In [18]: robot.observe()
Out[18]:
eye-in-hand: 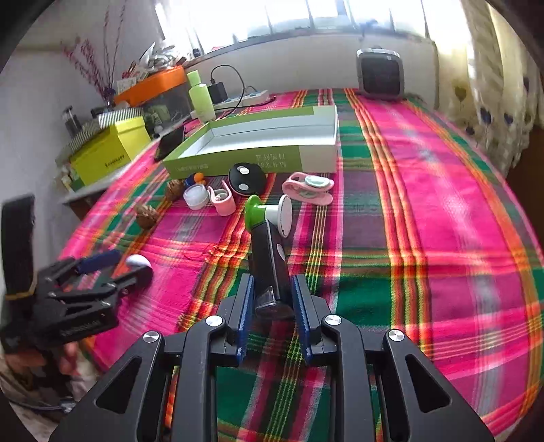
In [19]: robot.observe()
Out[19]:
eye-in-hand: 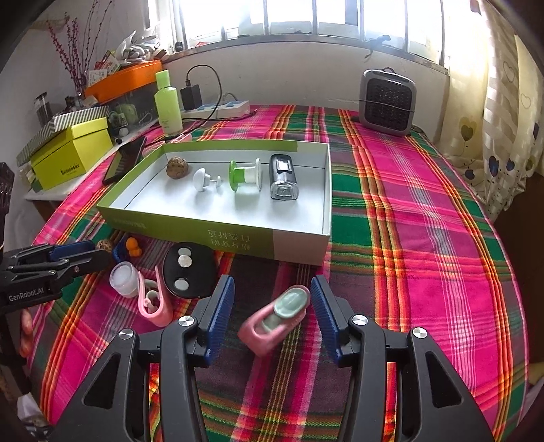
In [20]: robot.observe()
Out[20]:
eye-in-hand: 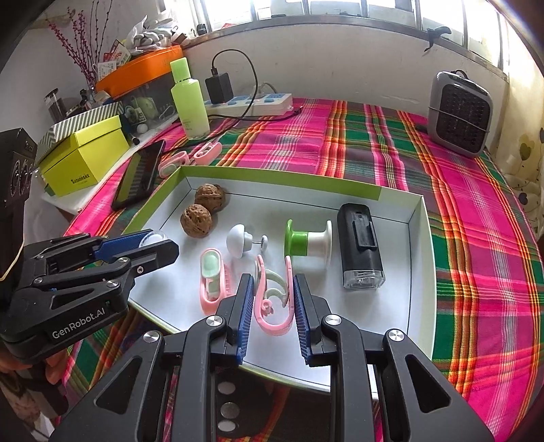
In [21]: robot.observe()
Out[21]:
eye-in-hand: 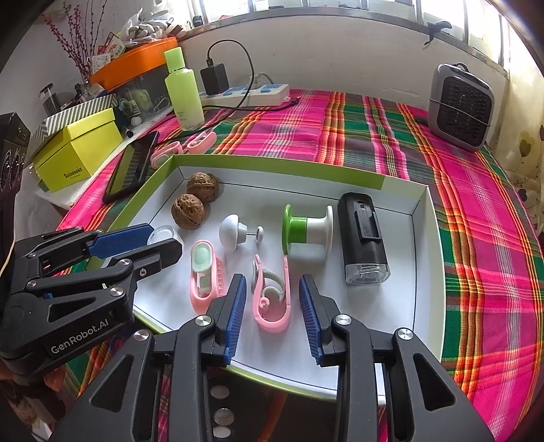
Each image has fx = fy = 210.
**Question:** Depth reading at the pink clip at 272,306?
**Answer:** 11.4 cm

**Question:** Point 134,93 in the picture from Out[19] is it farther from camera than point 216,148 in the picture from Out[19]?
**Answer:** Yes

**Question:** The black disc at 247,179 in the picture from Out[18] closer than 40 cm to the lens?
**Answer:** Yes

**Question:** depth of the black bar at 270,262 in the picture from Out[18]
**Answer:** 12.6 cm

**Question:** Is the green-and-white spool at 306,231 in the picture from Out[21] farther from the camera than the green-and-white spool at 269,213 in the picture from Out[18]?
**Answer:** No

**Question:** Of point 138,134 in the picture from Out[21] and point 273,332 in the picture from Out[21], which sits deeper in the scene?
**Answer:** Point 138,134 in the picture from Out[21]

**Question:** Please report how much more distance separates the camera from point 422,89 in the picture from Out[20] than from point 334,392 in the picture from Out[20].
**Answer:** 27.9 cm

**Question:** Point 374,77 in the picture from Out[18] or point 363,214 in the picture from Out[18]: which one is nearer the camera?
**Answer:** Point 363,214 in the picture from Out[18]

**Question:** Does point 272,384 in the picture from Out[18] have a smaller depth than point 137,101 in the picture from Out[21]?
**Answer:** Yes

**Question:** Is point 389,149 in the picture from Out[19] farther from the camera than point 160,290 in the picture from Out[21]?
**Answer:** Yes

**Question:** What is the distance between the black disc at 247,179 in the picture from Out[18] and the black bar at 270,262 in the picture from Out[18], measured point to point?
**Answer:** 12.1 cm

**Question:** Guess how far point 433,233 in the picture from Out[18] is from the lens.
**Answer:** 13.7 cm

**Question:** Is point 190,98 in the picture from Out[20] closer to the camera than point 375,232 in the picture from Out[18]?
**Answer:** No

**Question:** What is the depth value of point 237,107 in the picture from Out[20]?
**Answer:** 36.2 cm

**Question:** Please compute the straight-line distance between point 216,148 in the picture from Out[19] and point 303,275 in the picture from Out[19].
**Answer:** 20.4 cm

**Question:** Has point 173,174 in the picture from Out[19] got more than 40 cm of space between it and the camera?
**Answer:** No

